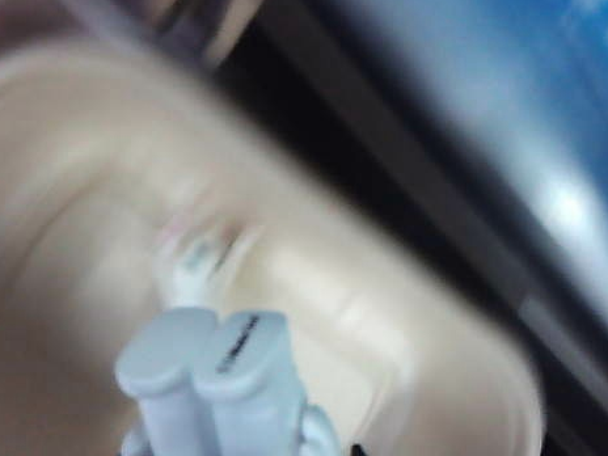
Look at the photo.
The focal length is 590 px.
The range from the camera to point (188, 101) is 5.7 in.
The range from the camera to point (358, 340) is 8.4 in.
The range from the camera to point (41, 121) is 6.0 in.
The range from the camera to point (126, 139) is 6.9 in.
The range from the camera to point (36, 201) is 7.1 in.
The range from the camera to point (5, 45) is 7.0 in.
